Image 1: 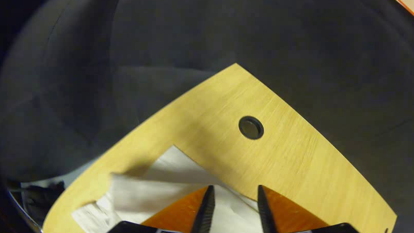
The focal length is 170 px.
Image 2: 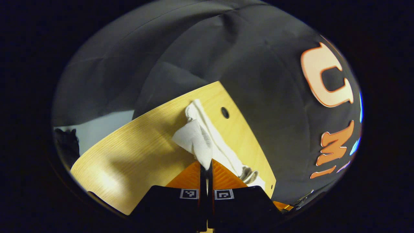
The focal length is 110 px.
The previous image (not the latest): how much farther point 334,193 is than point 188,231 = 22.9 centimeters
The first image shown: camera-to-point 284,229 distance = 6.3 centimeters
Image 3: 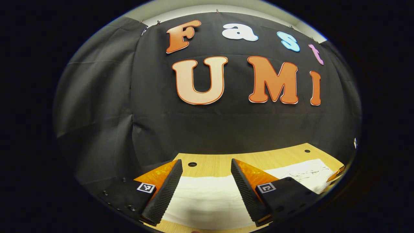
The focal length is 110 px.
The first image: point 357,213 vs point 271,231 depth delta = 18.6 centimeters
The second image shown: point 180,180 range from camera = 9.1 centimeters
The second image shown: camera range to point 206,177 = 10.0 centimeters
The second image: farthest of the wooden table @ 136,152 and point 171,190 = The wooden table @ 136,152
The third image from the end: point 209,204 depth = 10.8 centimeters
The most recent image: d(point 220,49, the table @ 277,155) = 84.1 centimeters
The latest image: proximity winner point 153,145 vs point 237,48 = Point 237,48
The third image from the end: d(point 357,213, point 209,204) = 53.5 centimeters
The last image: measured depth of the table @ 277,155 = 50.6 centimeters
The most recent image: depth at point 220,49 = 51.1 centimeters
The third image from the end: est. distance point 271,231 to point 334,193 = 41.1 centimeters
